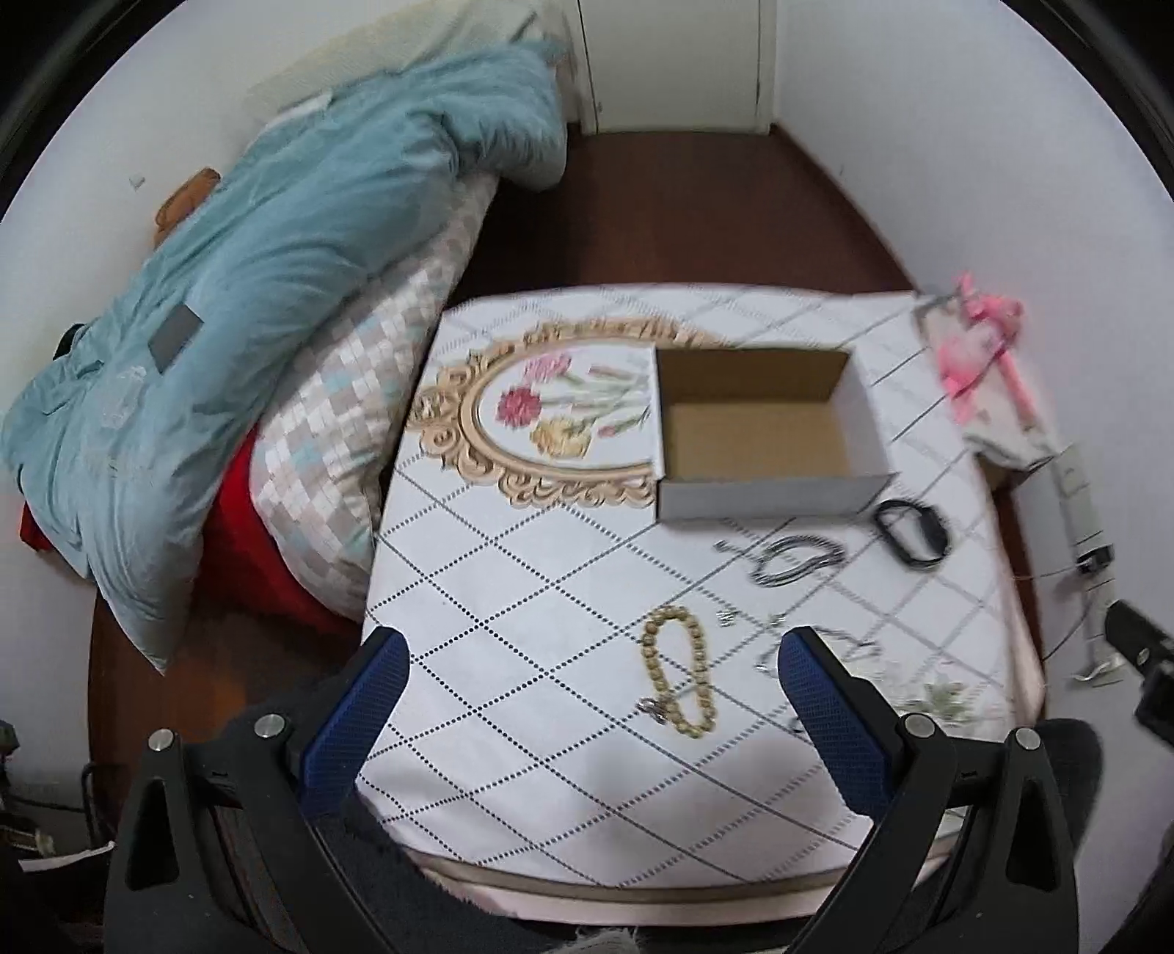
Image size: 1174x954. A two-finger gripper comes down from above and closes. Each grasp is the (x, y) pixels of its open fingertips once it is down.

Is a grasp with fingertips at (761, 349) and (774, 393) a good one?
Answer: Yes

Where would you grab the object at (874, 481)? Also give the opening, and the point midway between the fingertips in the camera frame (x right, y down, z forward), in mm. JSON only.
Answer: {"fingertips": [[774, 523], [784, 473]], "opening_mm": 41, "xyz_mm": [134, -1, 301]}

